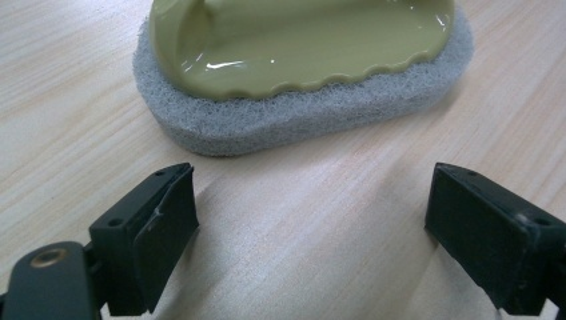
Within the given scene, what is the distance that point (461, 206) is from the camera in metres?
0.075

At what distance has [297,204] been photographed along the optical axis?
107 mm

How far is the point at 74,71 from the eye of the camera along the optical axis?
135mm

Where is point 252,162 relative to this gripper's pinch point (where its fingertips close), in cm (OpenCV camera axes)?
(-2.1, -0.7, 0.1)

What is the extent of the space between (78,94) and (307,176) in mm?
109

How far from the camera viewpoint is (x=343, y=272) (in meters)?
0.096

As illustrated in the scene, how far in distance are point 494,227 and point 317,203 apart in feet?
0.180

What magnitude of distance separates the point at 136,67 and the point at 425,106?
114 millimetres

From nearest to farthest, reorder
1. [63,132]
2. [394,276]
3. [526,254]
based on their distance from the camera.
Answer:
1. [526,254]
2. [394,276]
3. [63,132]

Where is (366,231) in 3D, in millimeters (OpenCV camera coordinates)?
(29, 25, 103)

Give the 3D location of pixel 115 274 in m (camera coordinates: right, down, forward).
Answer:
(-0.035, 0.024, 0.061)

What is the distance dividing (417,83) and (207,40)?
7.7 cm

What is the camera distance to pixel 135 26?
151 millimetres

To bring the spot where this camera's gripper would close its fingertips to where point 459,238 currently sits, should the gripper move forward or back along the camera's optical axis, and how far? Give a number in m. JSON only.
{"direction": "back", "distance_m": 0.037}

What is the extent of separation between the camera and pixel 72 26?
15.1 cm

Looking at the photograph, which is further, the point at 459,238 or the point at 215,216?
the point at 215,216

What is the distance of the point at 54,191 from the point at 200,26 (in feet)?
0.268

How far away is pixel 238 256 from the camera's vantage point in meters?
0.098

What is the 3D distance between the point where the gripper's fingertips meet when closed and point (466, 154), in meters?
0.067

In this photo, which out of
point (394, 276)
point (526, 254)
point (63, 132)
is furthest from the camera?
point (63, 132)

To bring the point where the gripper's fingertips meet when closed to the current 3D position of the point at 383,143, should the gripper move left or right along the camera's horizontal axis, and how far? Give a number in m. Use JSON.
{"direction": "right", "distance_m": 0.032}

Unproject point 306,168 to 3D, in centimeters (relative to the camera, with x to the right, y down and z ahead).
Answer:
(0.9, 0.3, 11.3)

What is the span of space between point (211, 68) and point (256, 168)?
4.0 cm

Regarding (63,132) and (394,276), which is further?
(63,132)

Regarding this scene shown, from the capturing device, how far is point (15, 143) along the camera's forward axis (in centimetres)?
11.6

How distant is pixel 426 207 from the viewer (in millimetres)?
107
